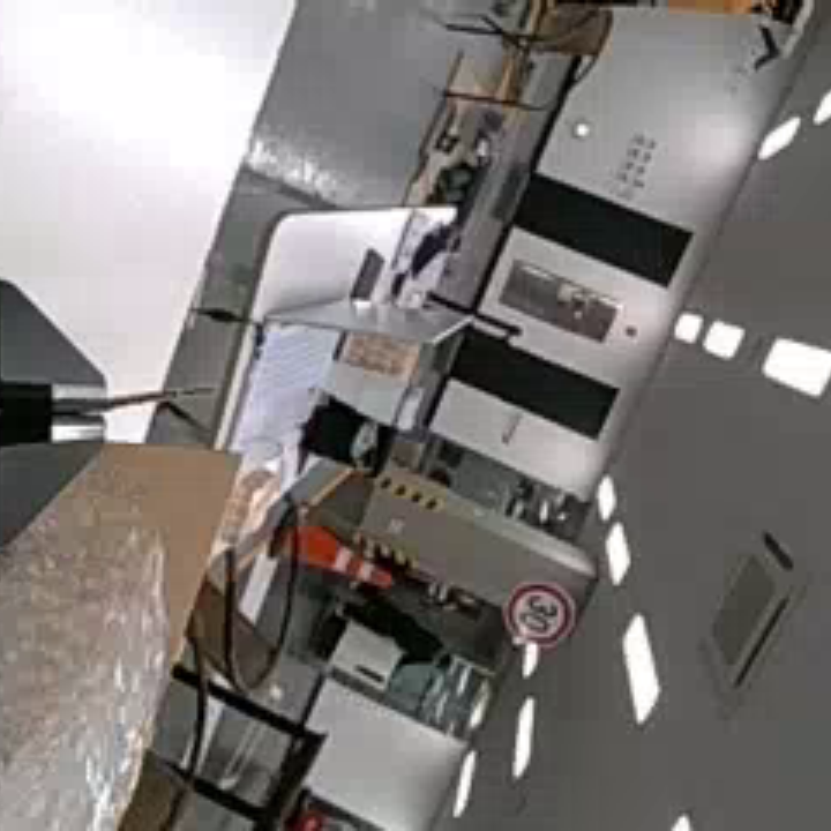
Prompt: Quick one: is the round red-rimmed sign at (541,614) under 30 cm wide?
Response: No

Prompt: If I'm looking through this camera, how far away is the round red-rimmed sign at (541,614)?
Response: 5200 mm

